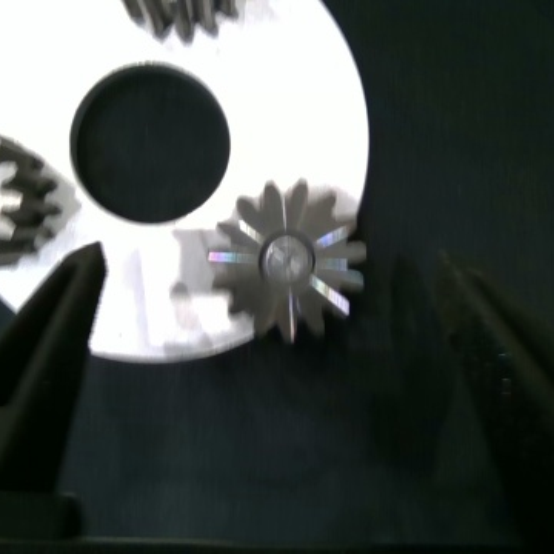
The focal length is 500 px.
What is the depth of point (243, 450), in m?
0.174
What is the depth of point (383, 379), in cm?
17.2
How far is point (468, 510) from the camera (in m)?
0.175
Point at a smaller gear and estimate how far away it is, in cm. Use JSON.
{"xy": [283, 276], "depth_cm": 13.4}
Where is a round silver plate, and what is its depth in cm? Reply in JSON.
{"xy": [37, 51], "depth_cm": 15.7}
